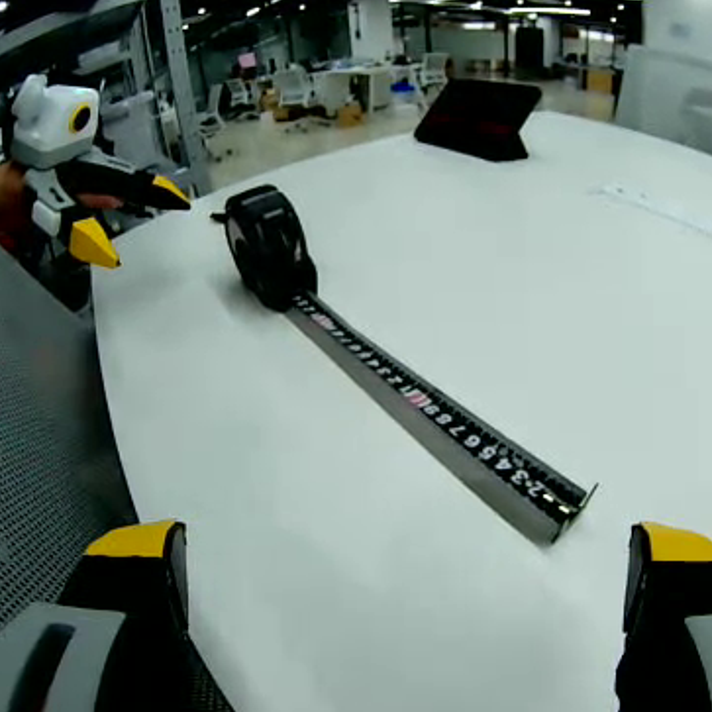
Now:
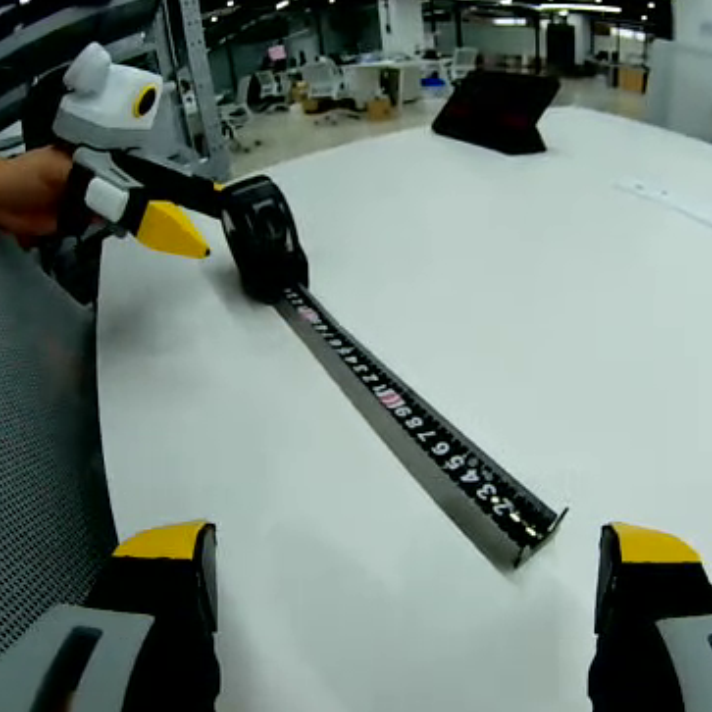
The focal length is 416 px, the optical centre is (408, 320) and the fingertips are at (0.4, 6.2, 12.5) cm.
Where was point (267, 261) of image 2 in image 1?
[276, 270]
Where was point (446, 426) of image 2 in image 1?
[474, 421]
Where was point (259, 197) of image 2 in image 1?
[269, 206]
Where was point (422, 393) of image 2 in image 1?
[445, 391]
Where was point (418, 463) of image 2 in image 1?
[451, 456]
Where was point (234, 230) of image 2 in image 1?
[242, 239]
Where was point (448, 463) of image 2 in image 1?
[481, 454]
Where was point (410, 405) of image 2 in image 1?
[438, 403]
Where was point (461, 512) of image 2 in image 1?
[497, 498]
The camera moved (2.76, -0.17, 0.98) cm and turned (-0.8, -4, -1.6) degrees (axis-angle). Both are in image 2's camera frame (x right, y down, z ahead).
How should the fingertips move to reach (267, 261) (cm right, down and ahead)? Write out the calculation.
In image 1: (276, 270)
Lens distortion: small
Without the rotation = (276, 270) rotated by (0.8, 4, 1.6) degrees = (309, 262)
Parallax in x = 309 - 267 = 42 px
Pixels from centre = 309 - 408 = -99 px
Depth = (focal length * move right - pixels from centre * move ahead) / parallax = (416 * 2.76 - (-99) * 0.98) / 42 = (1148.16 - (-97.02)) / 42 = 1245.18 / 42 = 29.6 cm
Right of the camera ~ -10.5 cm
Down from the camera ~ -4.4 cm
From the fingertips = (right, down, depth) - fingertips = (-10.5, -4.4, 29.6) - (0.4, 6.2, 12.5) = (-10.9, -10.6, 17.1) cm
Between the fingers? no
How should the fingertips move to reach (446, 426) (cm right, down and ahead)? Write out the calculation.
In image 1: (474, 421)
Lens distortion: small
Without the rotation = (474, 421) rotated by (0.8, 4, 1.6) degrees = (501, 418)
Parallax in x = 501 - 446 = 55 px
Pixels from centre = 501 - 408 = 93 px
Depth = (focal length * move right - pixels from centre * move ahead) / parallax = (416 * 2.76 - 93 * 0.98) / 55 = (1148.16 - 91.14) / 55 = 1057.02 / 55 = 19.2 cm
Right of the camera ~ 1.8 cm
Down from the camera ~ 5.1 cm
From the fingertips = (right, down, depth) - fingertips = (1.8, 5.1, 19.2) - (0.4, 6.2, 12.5) = (1.4, -1.1, 6.7) cm
Between the fingers? no
